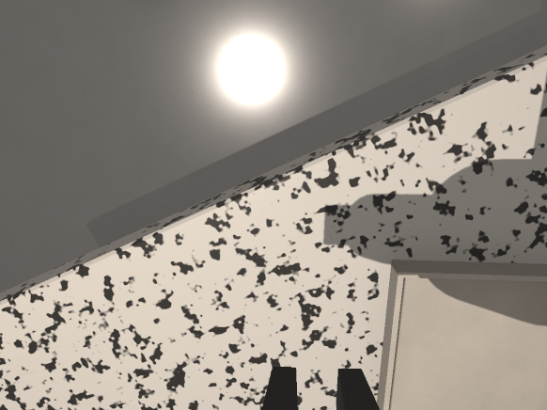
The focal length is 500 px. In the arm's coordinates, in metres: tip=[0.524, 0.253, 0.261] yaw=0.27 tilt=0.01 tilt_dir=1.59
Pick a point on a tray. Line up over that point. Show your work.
Tray: pixel (485, 349)
Spot straight below the gripper: (298, 203)
Error right in the picture ≈ 0.120 m
Error up in the picture ≈ -0.094 m
Picture right, in the arm's axes = (cos(yaw), sin(yaw)) = (cos(0.27), sin(0.27)) = (0.964, 0.267)
Picture up, in the arm's axes = (-sin(yaw), cos(yaw)) = (-0.267, 0.964)
Move = error right * picture right + error up * picture up = 0.120 * (0.964, 0.267) + (-0.094) * (-0.267, 0.964) = (0.141, -0.059) m
New position = tip + move = (0.524, 0.253) + (0.141, -0.059) = (0.665, 0.194) m
Length of the move = sqrt(0.141^2 + (-0.059)^2) = 0.153 m
Lined up already (within 0.02 m)? 0.153 >= 0.02, so no
